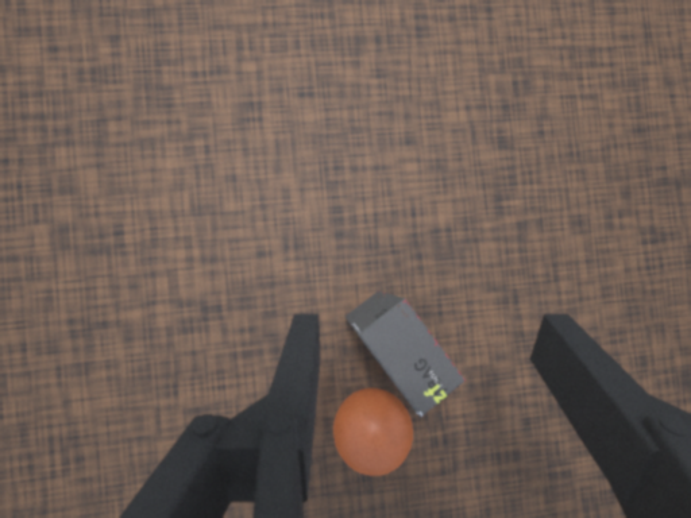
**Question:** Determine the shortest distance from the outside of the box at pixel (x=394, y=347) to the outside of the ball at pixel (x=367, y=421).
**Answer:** 0.5 cm

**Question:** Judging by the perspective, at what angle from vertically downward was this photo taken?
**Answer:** 6 deg

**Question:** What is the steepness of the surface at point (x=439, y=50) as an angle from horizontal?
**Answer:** 0 deg

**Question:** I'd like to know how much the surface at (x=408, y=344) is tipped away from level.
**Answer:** 0 deg

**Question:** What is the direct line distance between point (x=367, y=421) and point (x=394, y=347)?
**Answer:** 4.7 cm

